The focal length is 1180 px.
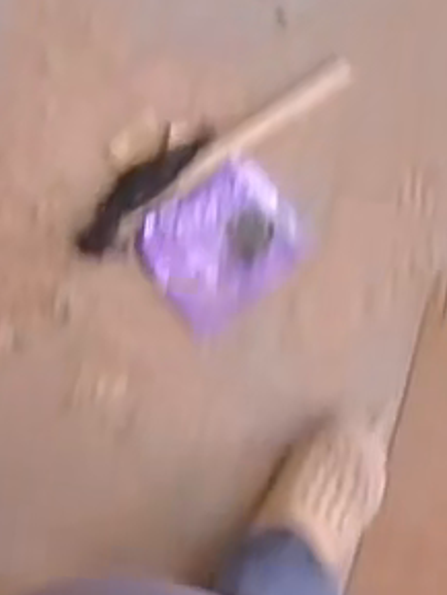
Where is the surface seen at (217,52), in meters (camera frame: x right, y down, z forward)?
(-0.007, -0.304, 1.441)

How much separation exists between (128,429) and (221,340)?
0.15m

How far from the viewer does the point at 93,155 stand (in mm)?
1414

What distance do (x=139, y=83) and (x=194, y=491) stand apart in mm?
491

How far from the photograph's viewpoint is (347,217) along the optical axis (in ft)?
4.72

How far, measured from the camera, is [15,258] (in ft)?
4.59

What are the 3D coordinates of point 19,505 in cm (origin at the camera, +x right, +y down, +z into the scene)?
(-23.8, 24.1, 140.8)

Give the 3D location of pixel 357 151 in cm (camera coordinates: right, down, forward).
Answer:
(16.5, -18.0, 144.0)

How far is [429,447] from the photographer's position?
1379mm

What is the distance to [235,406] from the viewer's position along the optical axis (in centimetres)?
138.7

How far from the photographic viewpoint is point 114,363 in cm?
140.1

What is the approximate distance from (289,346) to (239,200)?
184 millimetres

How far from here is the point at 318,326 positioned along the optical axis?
141.1 centimetres

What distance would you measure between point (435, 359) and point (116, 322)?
1.236 feet

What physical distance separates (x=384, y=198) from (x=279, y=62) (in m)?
0.21

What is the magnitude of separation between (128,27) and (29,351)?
1.369ft

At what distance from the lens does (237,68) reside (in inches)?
56.59

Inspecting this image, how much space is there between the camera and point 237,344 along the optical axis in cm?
139.7
